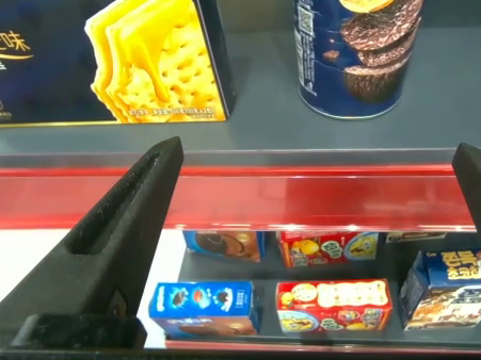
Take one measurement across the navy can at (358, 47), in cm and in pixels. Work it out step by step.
Actual size ≈ 6.0 cm
Edge pixels: (297, 47), (412, 47)
Size in pixels = 412 - 297 = 115 px
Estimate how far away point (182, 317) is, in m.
0.444
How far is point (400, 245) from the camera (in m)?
0.561
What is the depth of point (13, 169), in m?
0.202
